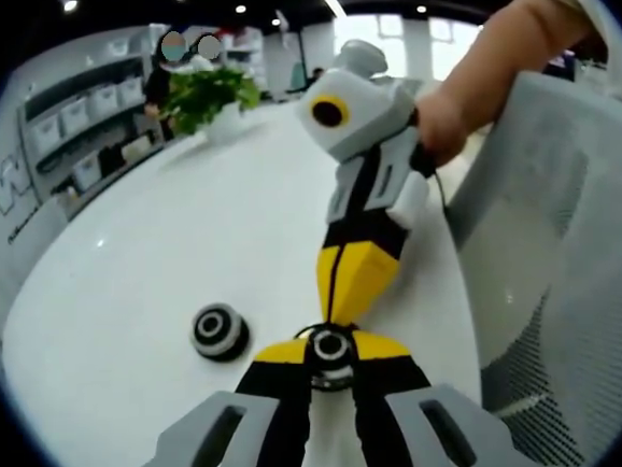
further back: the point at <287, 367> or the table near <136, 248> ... the table near <136, 248>
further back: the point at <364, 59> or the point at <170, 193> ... the point at <170, 193>
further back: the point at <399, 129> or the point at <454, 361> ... the point at <399, 129>
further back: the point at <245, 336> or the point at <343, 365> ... the point at <245, 336>
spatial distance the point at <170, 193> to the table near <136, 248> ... 18.2 centimeters
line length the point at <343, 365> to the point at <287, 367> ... 4.5 centimeters
